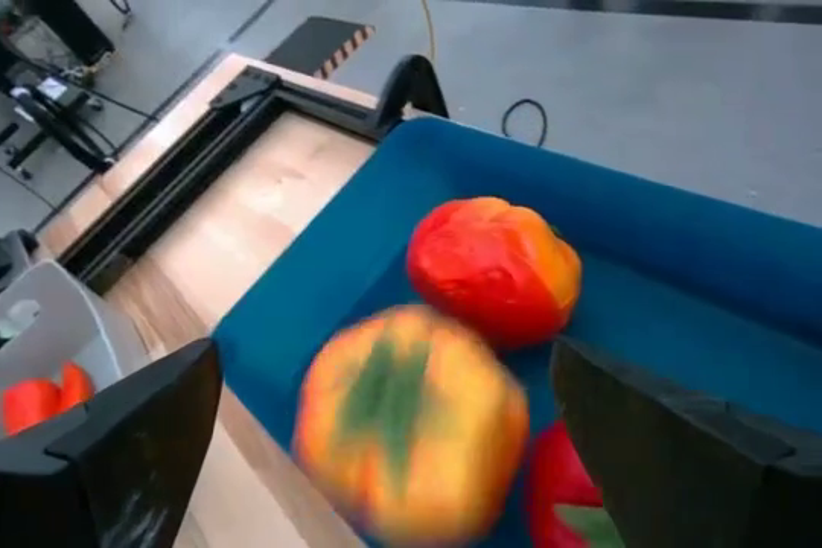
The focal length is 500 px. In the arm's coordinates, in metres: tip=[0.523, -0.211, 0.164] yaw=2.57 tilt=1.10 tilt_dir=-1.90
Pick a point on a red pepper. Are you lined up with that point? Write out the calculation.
Red pepper: at (570, 524)
Going straight down, the gripper lands at: (488, 479)
Error right in the image ~ 0.023 m
Error up in the image ~ -0.015 m
Image right, in the arm's axes = (cos(yaw), sin(yaw)) = (cos(2.57), sin(2.57)) = (-0.841, 0.541)
Image up, in the arm's axes = (-sin(yaw), cos(yaw)) = (-0.541, -0.841)
Move = error right * image right + error up * image up = 0.023 * (-0.841, 0.541) + (-0.015) * (-0.541, -0.841) = (-0.011, 0.025) m
Target = tip + move = (0.523, -0.211) + (-0.011, 0.025) = (0.512, -0.186) m
Length of the move = sqrt((-0.011)**2 + 0.025**2) = 0.027 m
Lined up (within 0.02 m)? 0.027 >= 0.02, so no
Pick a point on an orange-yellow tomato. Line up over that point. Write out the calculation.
Orange-yellow tomato: at (411, 428)
Going straight down, the gripper lands at: (488, 479)
Error right in the image ~ -0.023 m
Error up in the image ~ 0.020 m
Image right, in the arm's axes = (cos(yaw), sin(yaw)) = (cos(2.57), sin(2.57)) = (-0.841, 0.541)
Image up, in the arm's axes = (-sin(yaw), cos(yaw)) = (-0.541, -0.841)
Move = error right * image right + error up * image up = -0.023 * (-0.841, 0.541) + 0.020 * (-0.541, -0.841) = (0.009, -0.029) m
Target = tip + move = (0.523, -0.211) + (0.009, -0.029) = (0.532, -0.240) m
Length of the move = sqrt(0.009**2 + (-0.029)**2) = 0.030 m
Already lined up (within 0.02 m)? 0.030 >= 0.02, so no
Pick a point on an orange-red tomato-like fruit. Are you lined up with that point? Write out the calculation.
Orange-red tomato-like fruit: at (492, 267)
Going straight down, the gripper lands at: (488, 479)
Error right in the image ~ 0.019 m
Error up in the image ~ 0.087 m
Image right, in the arm's axes = (cos(yaw), sin(yaw)) = (cos(2.57), sin(2.57)) = (-0.841, 0.541)
Image up, in the arm's axes = (-sin(yaw), cos(yaw)) = (-0.541, -0.841)
Move = error right * image right + error up * image up = 0.019 * (-0.841, 0.541) + 0.087 * (-0.541, -0.841) = (-0.063, -0.063) m
Target = tip + move = (0.523, -0.211) + (-0.063, -0.063) = (0.460, -0.274) m
Length of the move = sqrt((-0.063)**2 + (-0.063)**2) = 0.089 m
Lined up (within 0.02 m)? 0.089 >= 0.02, so no
